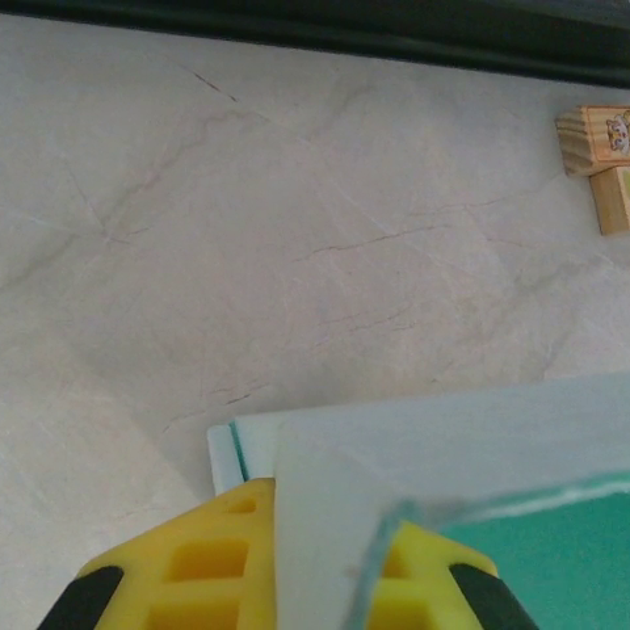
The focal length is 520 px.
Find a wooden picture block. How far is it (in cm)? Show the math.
Position in the image: (600, 138)
Edges: (613, 106), (620, 164)
Apparent size = sqrt((620 - 613)^2 + (164 - 106)^2) = 58 px
Physical size ≈ 2.7 cm
Depth = focal length * physical size / apparent size = 520 * 2.7 / 58 = 24.2 cm
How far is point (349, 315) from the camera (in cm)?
19.7
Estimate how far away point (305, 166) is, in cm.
19.8
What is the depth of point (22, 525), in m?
0.153
